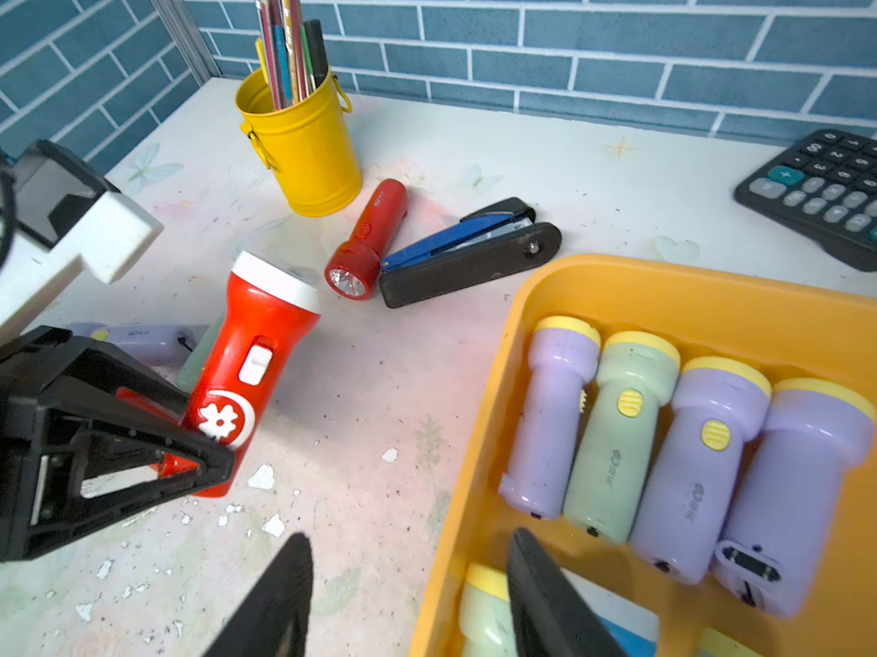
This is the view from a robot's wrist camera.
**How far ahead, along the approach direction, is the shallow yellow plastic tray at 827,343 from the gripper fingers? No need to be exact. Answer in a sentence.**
Along where the gripper points, the separation between its tips and the shallow yellow plastic tray at 827,343 is 14 cm.

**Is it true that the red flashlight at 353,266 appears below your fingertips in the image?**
No.

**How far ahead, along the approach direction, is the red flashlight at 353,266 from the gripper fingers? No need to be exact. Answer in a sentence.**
Along where the gripper points, the separation between its tips and the red flashlight at 353,266 is 26 cm.

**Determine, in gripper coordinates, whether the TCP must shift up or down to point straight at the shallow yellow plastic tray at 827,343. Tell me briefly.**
It's down in the gripper's frame.

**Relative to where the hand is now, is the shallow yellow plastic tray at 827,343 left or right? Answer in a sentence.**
To center on the shallow yellow plastic tray at 827,343, the arm must translate right.

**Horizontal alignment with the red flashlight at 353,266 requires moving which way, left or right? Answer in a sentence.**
Relative to the gripper, the red flashlight at 353,266 is on the left.

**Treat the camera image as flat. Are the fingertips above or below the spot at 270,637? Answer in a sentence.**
In the camera image, the fingertips are above the spot at 270,637.

